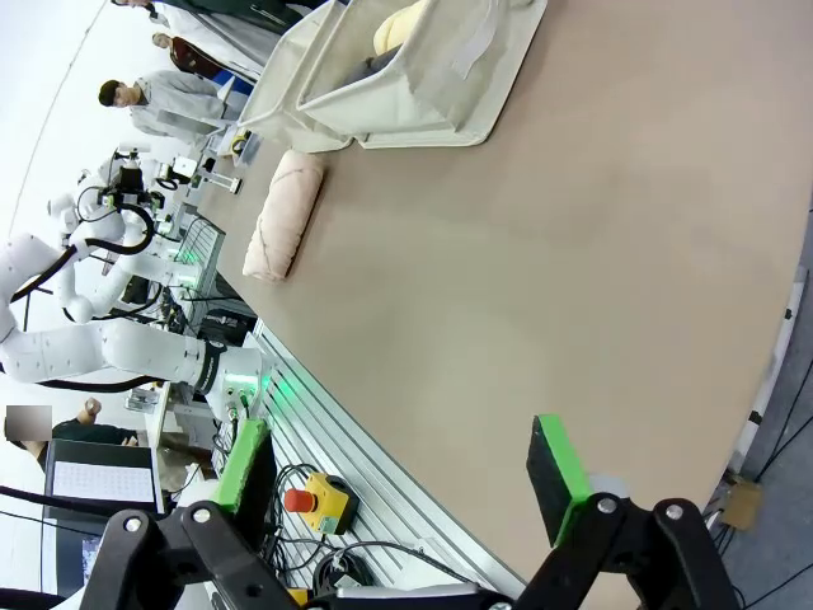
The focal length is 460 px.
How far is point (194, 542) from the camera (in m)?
0.080
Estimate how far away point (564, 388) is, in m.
0.314
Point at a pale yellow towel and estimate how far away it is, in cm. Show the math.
Pixel: (283, 216)
Edges: (261, 278), (306, 154)
Span in pixels = sqrt((306 - 261)**2 + (278 - 154)**2) = 132 px
Actual span ~ 21.0 cm
Distance from the camera = focal length * actual span / span in pixels = 460 * 21.0 / 132 = 73.2 cm
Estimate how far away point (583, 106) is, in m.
0.358
